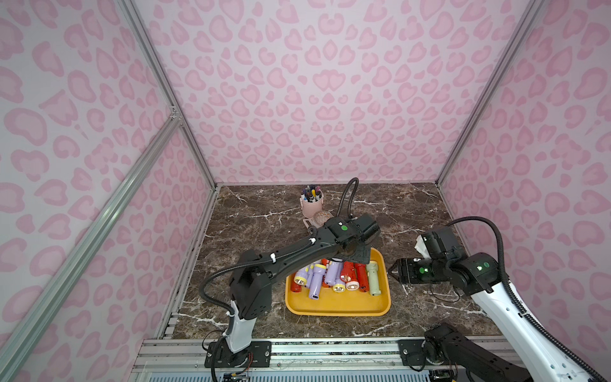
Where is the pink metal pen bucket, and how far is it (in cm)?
(310, 210), 103.7 cm
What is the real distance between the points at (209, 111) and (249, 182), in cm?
40.3
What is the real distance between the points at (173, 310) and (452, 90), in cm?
133.3
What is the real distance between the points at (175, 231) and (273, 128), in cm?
59.1
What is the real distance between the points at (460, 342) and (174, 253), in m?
1.019
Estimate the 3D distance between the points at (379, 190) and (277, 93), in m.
0.655
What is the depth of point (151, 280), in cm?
82.9
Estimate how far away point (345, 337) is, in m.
0.784
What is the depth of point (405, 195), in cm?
117.4
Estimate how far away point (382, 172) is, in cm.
122.4
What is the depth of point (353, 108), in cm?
97.3
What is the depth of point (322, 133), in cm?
105.7
